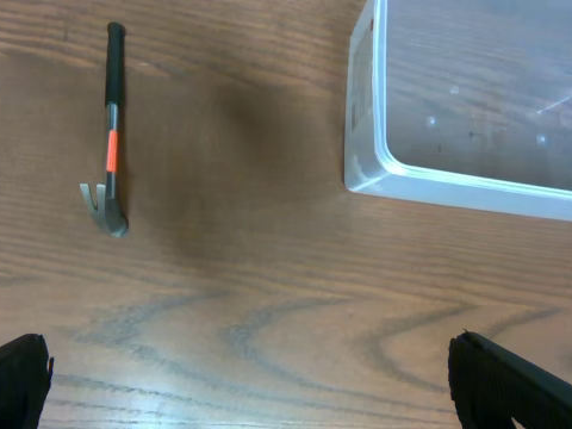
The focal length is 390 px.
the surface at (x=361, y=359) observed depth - 0.324 m
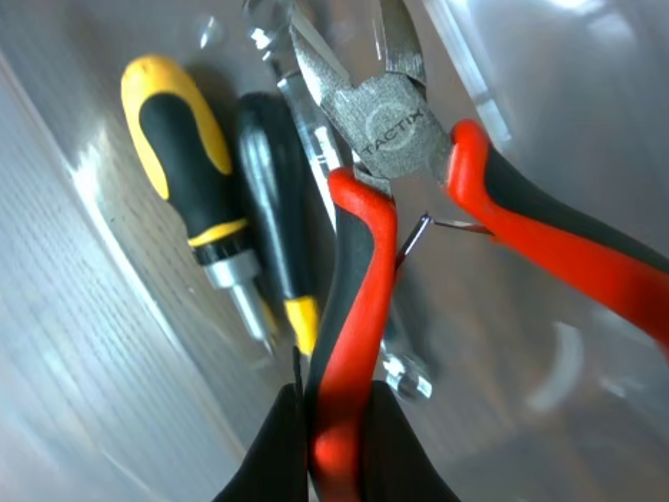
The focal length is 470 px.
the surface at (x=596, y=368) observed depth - 0.195 m
